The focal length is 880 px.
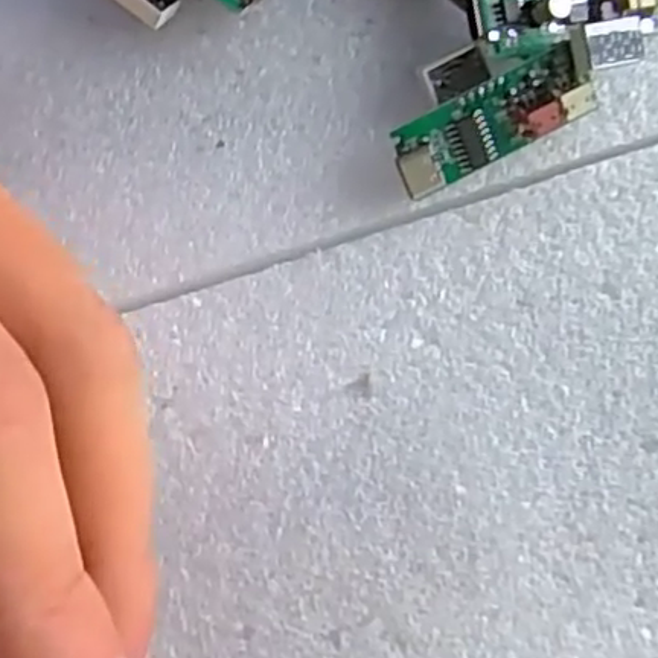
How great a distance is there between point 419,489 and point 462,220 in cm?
4.9

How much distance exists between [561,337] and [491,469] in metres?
0.03

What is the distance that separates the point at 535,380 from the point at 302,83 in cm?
7.0

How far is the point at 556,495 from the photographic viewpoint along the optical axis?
0.16 m

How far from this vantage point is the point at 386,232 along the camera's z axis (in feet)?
0.54

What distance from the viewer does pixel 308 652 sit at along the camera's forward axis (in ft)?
0.50

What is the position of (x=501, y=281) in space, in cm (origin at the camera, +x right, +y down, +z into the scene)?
(3.1, -0.9, 16.4)

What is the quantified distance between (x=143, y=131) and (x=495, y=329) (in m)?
0.07

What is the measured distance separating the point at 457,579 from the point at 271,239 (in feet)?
0.22

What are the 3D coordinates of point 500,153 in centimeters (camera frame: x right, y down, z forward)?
(3.1, -3.3, 16.6)

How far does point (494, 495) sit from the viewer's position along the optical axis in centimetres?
15.8

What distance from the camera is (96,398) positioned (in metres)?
0.12

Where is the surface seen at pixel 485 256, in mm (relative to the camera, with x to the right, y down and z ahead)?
(28, -13, 165)

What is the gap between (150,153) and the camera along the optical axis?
16.6 cm

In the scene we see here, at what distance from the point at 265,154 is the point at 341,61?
0.03m

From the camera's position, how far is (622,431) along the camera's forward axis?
0.16 meters

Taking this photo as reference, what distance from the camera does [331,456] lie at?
0.514 ft

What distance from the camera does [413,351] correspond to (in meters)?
0.16
